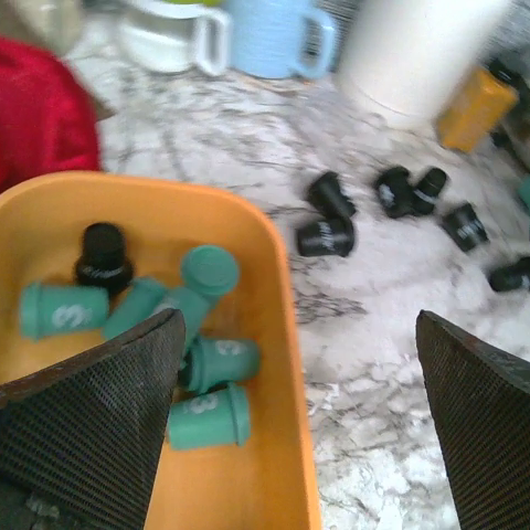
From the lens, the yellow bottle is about 44.4cm away.
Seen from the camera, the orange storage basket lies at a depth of 24.4cm.
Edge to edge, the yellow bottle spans 5.2cm.
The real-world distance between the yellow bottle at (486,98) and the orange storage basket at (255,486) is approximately 41.9cm.
